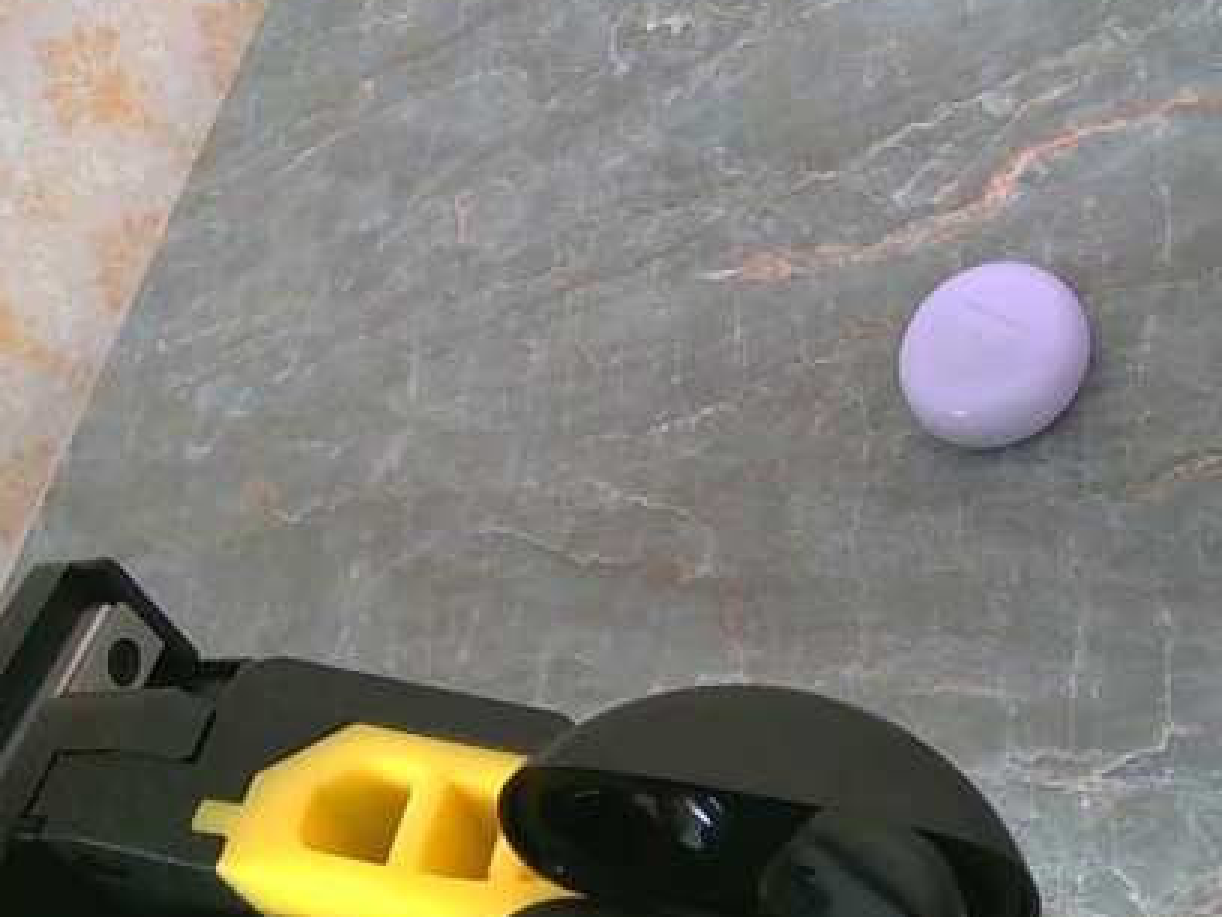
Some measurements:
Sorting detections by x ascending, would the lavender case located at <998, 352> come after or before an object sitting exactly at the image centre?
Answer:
After
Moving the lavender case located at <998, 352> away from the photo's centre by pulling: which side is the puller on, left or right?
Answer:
Right
